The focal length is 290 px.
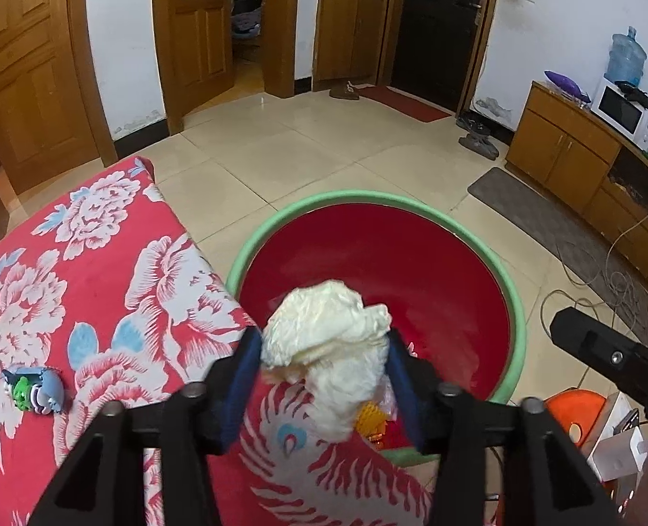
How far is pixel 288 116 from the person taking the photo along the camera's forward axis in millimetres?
1684

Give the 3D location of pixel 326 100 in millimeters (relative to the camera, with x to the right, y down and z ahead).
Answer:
(16, -1186, 1920)

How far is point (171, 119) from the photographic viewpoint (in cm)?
143.4

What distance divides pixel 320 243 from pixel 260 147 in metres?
1.271

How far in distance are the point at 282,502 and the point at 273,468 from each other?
19mm

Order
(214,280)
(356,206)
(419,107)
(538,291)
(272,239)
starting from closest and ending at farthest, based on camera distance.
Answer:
(214,280)
(272,239)
(356,206)
(538,291)
(419,107)

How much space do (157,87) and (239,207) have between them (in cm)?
99.0

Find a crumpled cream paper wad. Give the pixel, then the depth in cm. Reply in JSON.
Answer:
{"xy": [330, 343], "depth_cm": 10.7}

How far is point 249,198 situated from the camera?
1.123 meters

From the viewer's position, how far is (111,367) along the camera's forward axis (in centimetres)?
14.1

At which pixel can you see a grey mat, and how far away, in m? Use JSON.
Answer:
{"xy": [564, 229], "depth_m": 1.164}

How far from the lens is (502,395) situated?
0.513 ft

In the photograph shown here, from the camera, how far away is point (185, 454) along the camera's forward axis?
5.2 centimetres

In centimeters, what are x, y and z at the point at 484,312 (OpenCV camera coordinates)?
(14.9, 4.7, 24.1)

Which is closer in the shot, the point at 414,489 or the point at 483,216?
the point at 414,489

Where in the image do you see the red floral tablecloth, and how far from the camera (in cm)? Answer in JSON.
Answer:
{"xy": [105, 277], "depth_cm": 18.5}

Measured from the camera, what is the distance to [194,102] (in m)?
1.752

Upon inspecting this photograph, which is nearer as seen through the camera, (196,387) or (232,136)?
(196,387)

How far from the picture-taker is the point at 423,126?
1.747 m

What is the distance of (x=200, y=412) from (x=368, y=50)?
9.113 ft
